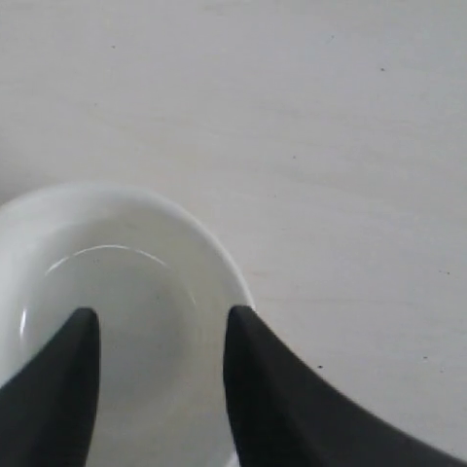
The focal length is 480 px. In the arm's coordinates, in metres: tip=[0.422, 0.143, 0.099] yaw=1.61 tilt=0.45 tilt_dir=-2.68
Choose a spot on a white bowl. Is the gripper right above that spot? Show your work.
White bowl: at (107, 229)
Going straight down, the gripper lands at: (201, 296)
Offset right in the image ≈ -0.038 m
Offset up in the image ≈ 0.030 m
Image right, in the arm's axes = (cos(yaw), sin(yaw)) = (cos(1.61), sin(1.61)) = (-0.039, 0.999)
Image up, in the arm's axes = (-sin(yaw), cos(yaw)) = (-0.999, -0.039)
Move = offset right × image right + offset up × image up = -0.038 × (-0.039, 0.999) + 0.030 × (-0.999, -0.039) = (-0.028, -0.039) m
Goal = tip + move = (0.422, 0.143) + (-0.028, -0.039) = (0.394, 0.104) m
Distance to move = √((-0.028)² + (-0.039)²) = 0.048 m
Lined up (within 0.02 m)? 0.048 ≥ 0.02, so no
